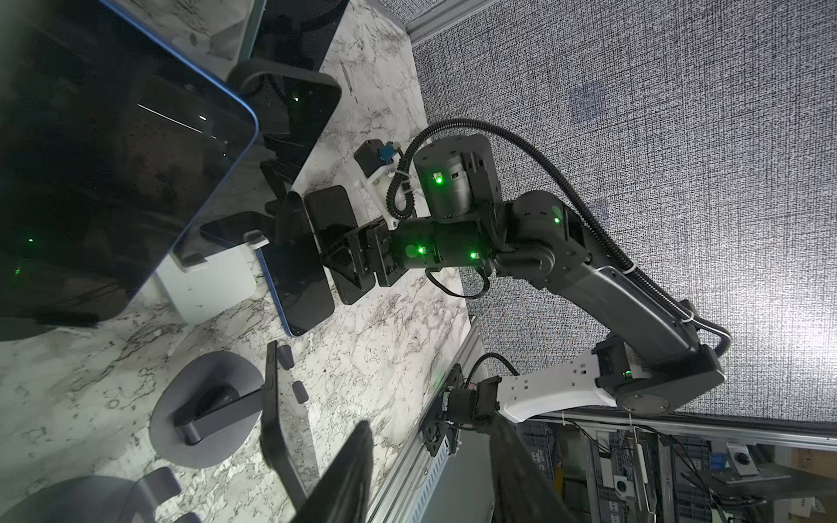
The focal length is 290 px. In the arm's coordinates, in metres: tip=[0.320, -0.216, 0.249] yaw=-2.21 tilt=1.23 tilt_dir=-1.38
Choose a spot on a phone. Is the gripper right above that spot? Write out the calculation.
Phone: pixel (329, 211)
Going straight down, the gripper lands at: (115, 404)
Error right in the image ≈ 0.155 m
Error up in the image ≈ 0.206 m
Image right, in the arm's axes = (cos(yaw), sin(yaw)) = (cos(-2.21), sin(-2.21)) = (-0.597, -0.803)
Image up, in the arm's axes = (-sin(yaw), cos(yaw)) = (0.803, -0.597)
Move = error right × image right + error up × image up = 0.155 × (-0.597, -0.803) + 0.206 × (0.803, -0.597) = (0.073, -0.247) m
Goal = tip + move = (0.320, -0.216) + (0.073, -0.247) = (0.393, -0.463) m
Distance to move = √(0.073² + (-0.247)²) = 0.258 m
Lined up (within 0.02 m)? 0.258 ≥ 0.02, so no
